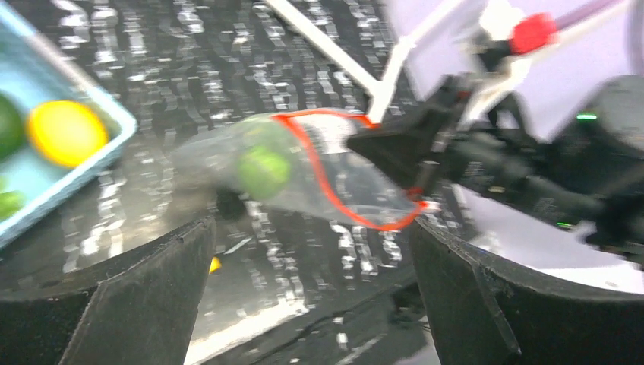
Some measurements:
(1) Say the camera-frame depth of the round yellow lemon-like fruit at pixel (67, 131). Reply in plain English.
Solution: It's about 36.1cm away.
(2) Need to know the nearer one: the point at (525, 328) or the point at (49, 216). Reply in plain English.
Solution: The point at (525, 328) is the nearer one.
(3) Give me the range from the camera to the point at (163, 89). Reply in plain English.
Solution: Its depth is about 49.9cm.
